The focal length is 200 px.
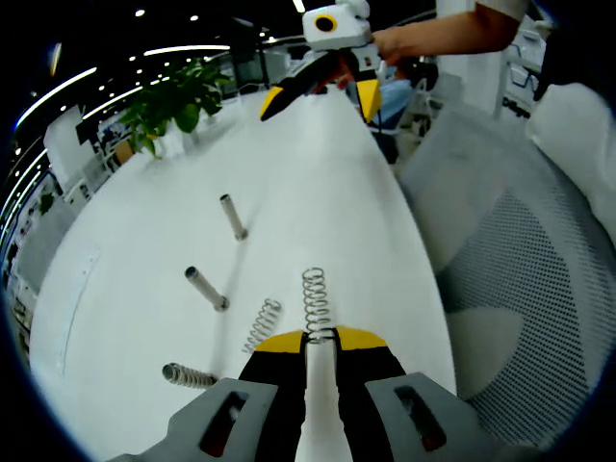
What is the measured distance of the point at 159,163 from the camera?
0.495 m

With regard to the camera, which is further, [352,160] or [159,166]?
[159,166]

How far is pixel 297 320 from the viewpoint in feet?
0.539

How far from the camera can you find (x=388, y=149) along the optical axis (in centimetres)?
103.1

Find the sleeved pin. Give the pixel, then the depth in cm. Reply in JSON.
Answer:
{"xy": [188, 373], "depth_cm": 9.5}

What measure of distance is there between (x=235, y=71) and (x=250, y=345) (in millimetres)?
5814

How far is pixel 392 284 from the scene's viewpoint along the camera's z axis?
0.179 metres

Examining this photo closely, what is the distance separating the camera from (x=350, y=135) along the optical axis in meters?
0.433

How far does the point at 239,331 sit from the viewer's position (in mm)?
158

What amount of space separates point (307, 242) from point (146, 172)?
0.615m

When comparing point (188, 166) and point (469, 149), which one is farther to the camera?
point (188, 166)

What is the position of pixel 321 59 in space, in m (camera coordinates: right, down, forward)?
(0.008, -0.225, 0.190)

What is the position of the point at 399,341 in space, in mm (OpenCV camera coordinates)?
(70, 88, 143)

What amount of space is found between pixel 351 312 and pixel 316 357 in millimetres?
50

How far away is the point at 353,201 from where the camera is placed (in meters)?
0.265

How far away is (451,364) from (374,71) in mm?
281

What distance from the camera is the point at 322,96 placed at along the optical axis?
861mm

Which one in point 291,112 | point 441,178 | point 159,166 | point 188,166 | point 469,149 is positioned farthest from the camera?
point 291,112
